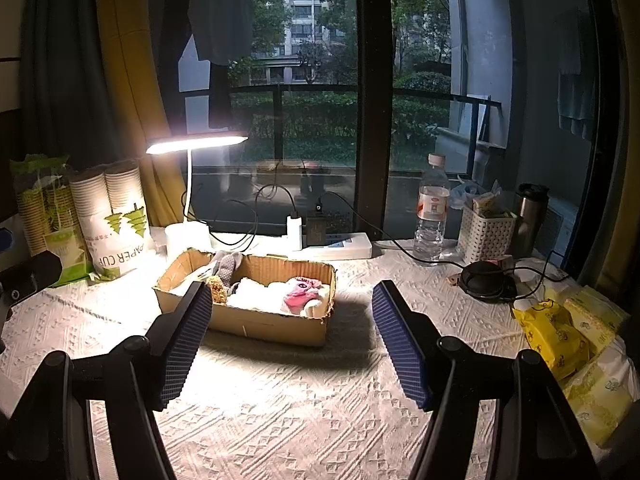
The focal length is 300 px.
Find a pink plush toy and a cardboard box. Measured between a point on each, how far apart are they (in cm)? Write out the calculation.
Pink plush toy: pixel (302, 289), depth: about 39.8 cm
Cardboard box: pixel (268, 326), depth: about 37.0 cm
Difference across the image: about 6.5 cm
Depth difference = 39.8 - 37.0 = 2.8 cm
Distance = sqrt(difference across the image^2 + depth difference^2) = sqrt(6.5^2 + 2.8^2) = 7.1 cm
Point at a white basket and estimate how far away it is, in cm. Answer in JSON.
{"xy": [483, 237], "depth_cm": 49.5}
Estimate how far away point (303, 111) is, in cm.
72.6
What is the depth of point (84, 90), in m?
0.514
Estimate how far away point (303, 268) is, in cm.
47.1
